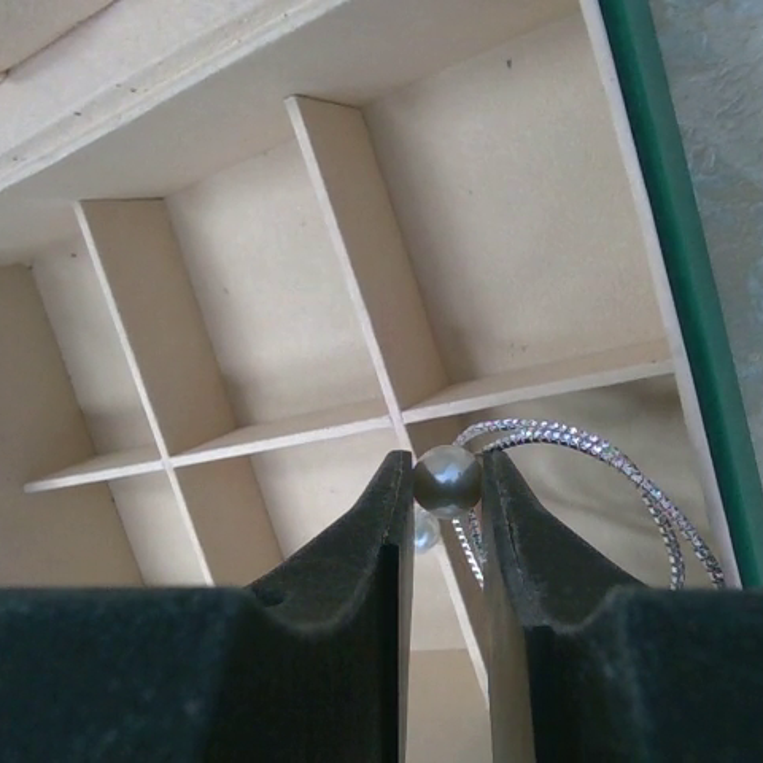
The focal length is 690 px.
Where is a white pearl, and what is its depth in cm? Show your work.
Location: (445, 468)
Edge pixels: (447, 445), (447, 518)
Size in the image = 518 − 445 = 73 px
Real size ≈ 1.4 cm
Distance = focal length × real size ÷ size in the image = 690 × 1.4 ÷ 73 = 13.2 cm
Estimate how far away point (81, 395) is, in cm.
25.3
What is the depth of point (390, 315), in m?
0.173
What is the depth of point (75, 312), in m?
0.244
